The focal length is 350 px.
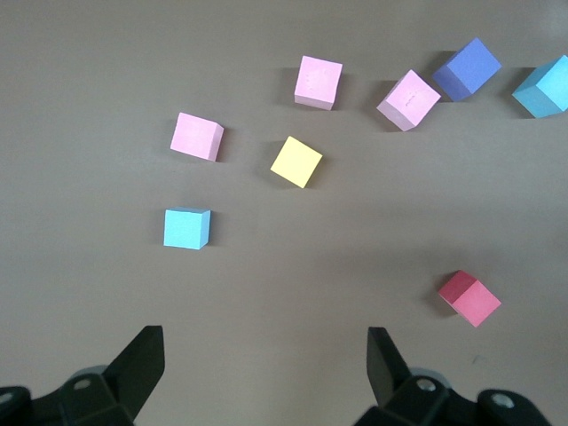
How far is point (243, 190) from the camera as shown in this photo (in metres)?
0.611

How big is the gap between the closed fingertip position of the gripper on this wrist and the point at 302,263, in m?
0.461

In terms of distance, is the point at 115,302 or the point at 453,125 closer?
the point at 453,125

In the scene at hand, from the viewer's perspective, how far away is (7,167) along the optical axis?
61.3 cm

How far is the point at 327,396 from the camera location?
0.652 m

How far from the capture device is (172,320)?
64.0 cm

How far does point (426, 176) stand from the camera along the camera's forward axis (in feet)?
1.976

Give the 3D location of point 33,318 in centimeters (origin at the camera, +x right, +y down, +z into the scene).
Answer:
(-47.9, 19.2, 64.4)

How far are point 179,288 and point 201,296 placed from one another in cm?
4.3

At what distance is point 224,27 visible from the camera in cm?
58.1

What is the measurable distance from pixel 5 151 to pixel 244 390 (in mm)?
617

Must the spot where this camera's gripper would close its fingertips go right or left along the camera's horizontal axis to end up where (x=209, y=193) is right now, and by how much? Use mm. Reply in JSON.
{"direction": "left", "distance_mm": 127}

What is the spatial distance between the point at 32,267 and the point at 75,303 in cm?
10.3

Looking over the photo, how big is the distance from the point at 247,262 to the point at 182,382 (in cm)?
27.0

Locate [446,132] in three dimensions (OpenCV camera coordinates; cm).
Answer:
(27.7, -14.6, 59.3)

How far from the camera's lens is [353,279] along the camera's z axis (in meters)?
0.625

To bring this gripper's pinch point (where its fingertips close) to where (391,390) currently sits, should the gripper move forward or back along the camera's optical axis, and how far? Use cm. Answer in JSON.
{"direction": "back", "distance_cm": 4.9}

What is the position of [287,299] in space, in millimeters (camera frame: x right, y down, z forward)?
(0, 152, 632)

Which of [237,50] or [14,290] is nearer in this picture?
[237,50]

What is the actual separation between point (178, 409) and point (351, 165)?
0.567 meters

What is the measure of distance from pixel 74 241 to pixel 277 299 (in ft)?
1.272

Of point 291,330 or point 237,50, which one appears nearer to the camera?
point 237,50

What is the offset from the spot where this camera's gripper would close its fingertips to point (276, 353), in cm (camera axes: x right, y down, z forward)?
(-0.9, 19.5, 48.0)

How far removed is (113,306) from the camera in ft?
2.096

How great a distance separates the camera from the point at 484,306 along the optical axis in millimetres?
569
